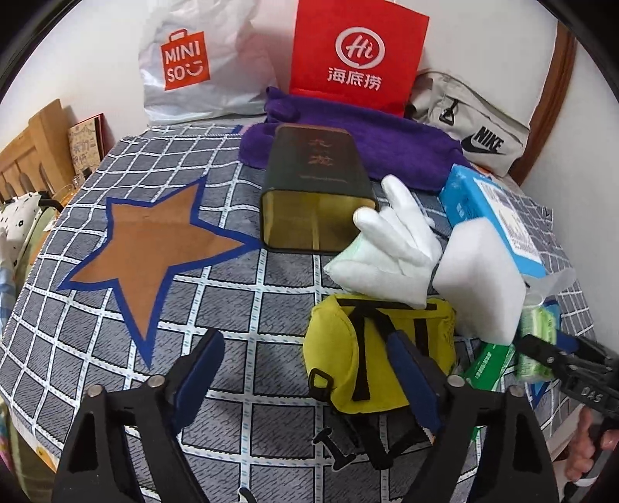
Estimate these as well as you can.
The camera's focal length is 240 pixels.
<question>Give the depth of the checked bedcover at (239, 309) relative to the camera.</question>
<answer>I'd say 15.4 cm.</answer>
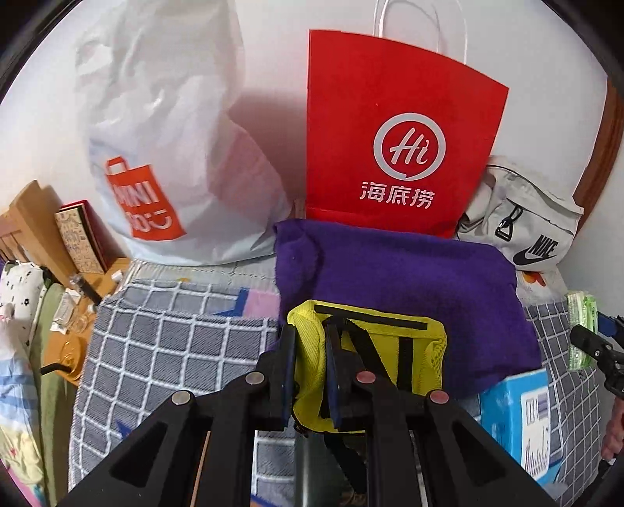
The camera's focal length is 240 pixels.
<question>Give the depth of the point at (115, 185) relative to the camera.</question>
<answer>I'd say 16.7 cm.</answer>
